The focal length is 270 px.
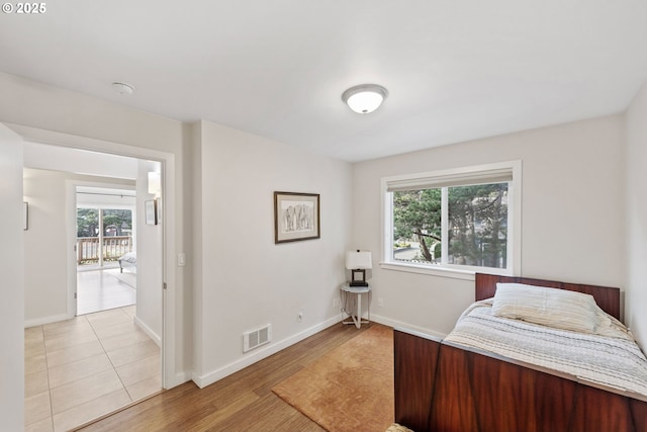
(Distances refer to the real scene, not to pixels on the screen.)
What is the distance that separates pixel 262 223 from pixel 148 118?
4.54 feet

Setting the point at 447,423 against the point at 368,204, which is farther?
the point at 368,204

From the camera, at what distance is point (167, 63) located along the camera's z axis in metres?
1.53

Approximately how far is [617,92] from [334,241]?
304cm

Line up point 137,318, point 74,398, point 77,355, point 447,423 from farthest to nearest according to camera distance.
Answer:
point 137,318
point 77,355
point 74,398
point 447,423

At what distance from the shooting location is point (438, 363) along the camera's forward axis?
150 centimetres

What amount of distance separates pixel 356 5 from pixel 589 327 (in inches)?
106

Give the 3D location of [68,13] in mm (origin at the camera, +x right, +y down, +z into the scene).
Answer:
(-1111, -880, 1159)

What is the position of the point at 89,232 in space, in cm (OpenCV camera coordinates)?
(-737, 51, 838)

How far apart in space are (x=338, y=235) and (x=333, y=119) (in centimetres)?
193

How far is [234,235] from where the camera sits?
8.70ft

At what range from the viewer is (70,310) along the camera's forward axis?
403 centimetres

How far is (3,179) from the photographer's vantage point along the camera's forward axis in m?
1.49

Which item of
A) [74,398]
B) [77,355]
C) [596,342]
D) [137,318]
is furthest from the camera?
[137,318]

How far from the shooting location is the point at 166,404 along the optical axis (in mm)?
2164

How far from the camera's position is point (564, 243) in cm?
251

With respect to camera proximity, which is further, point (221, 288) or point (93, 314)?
point (93, 314)

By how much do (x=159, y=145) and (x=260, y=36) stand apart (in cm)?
153

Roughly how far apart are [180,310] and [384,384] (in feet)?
6.51

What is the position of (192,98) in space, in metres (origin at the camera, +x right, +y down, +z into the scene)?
(-0.98, -0.88, 1.99)

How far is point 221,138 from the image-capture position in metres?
2.56

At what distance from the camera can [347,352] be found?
3.00 metres

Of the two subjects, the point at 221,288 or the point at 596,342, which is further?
the point at 221,288
